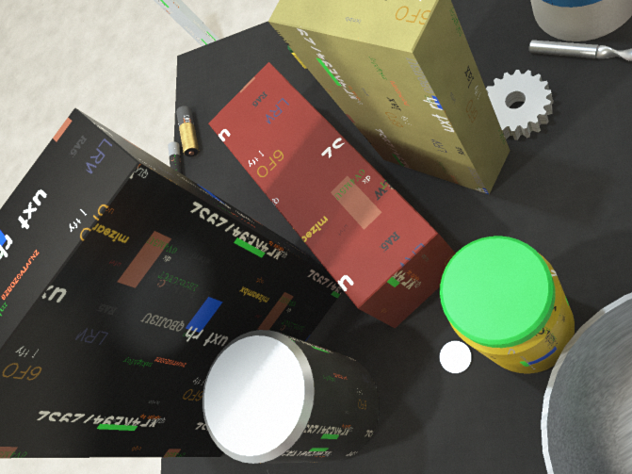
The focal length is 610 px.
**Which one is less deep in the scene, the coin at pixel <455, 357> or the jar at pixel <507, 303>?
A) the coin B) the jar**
B)

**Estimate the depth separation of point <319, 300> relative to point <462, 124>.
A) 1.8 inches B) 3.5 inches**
B)

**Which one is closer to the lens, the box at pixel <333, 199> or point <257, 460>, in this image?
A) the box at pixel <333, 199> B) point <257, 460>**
B)

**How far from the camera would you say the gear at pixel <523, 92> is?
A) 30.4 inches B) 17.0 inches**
B)

